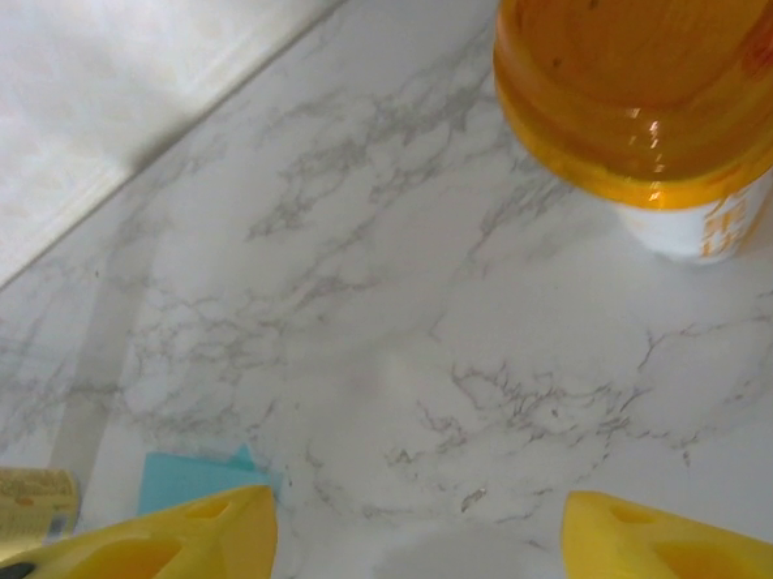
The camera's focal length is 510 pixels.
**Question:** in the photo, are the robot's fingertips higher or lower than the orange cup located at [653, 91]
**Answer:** The robot's fingertips are lower in the photo.

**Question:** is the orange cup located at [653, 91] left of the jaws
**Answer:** No

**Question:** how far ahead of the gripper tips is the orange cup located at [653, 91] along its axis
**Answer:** 8 centimeters along the approach axis.

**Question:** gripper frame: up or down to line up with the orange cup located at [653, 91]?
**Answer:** Shift up.

